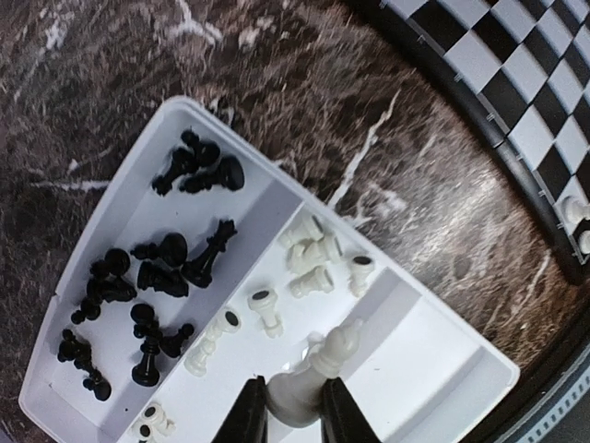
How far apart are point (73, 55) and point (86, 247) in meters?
0.146

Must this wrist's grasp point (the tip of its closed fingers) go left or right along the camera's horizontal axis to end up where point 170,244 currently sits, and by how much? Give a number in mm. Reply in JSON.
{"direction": "left", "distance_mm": 67}

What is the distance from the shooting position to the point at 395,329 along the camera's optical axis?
0.622ft

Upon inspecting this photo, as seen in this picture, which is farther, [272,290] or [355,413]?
[272,290]

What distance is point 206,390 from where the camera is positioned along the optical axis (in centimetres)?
19.3

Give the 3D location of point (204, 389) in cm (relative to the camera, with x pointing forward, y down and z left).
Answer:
(19.3, 11.5, 5.7)

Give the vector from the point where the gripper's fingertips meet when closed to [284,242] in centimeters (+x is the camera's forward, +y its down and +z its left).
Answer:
(8.9, -4.3, 0.4)

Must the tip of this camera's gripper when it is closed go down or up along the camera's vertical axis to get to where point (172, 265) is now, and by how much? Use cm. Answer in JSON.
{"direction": "up", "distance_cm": 3.0}

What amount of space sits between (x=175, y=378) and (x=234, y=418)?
0.152 metres

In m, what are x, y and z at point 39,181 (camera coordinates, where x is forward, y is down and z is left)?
(0.183, -0.030, 0.183)

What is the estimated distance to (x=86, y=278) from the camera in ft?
0.561

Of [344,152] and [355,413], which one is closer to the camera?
[355,413]

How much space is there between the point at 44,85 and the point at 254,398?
25.1 cm

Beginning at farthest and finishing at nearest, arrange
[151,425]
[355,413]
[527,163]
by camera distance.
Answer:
[151,425], [527,163], [355,413]

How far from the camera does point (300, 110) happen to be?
0.177m

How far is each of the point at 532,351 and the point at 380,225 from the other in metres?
0.184

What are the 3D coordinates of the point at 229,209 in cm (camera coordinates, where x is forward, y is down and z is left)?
(18.1, -0.7, 3.3)

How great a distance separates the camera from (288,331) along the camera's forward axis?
187 mm

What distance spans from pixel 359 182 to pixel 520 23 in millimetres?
173

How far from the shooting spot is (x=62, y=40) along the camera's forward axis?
6.71 inches

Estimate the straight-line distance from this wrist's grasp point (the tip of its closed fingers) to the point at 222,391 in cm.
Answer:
12.7

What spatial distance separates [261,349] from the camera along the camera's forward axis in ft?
0.619

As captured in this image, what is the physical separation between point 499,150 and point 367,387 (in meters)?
0.179

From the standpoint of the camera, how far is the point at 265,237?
175 mm

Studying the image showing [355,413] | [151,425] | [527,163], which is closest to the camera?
[355,413]

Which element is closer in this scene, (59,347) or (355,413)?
(355,413)

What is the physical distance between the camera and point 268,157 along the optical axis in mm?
181
